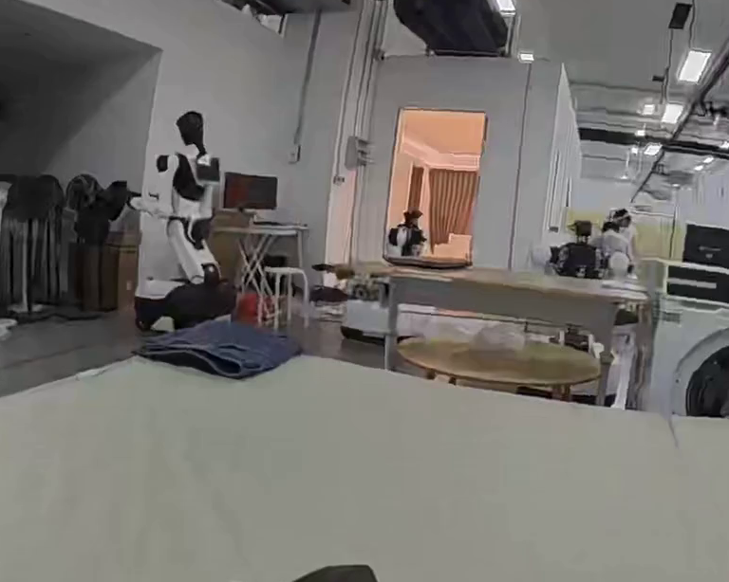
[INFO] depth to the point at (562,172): 6881 mm
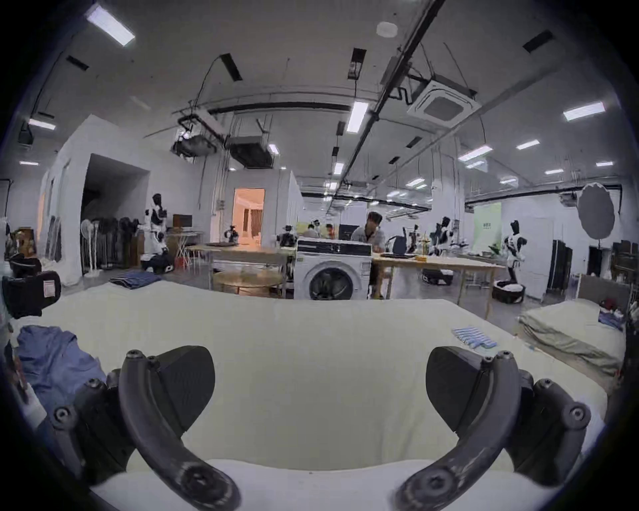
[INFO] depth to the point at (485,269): 1487 mm
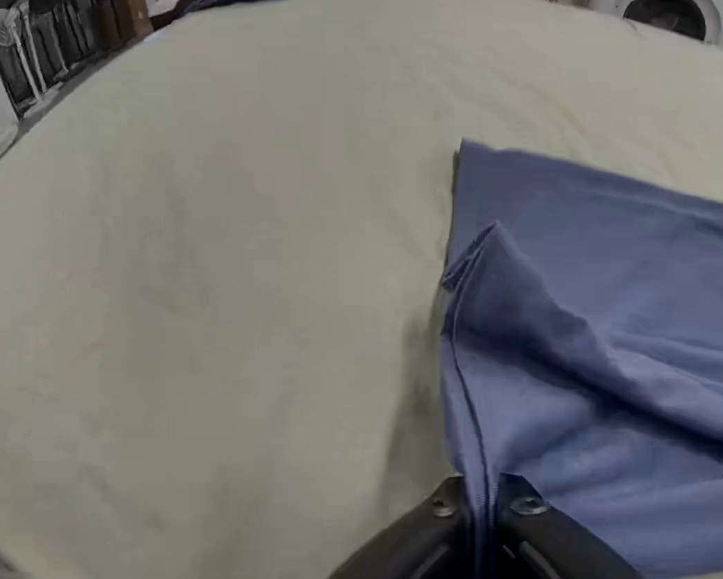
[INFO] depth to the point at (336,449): 169 mm
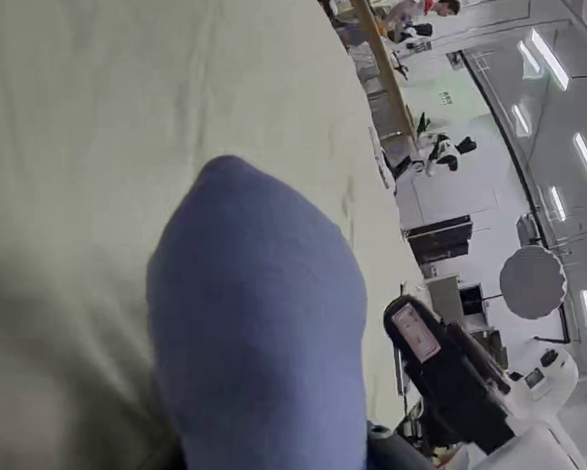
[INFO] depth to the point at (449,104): 4871 mm
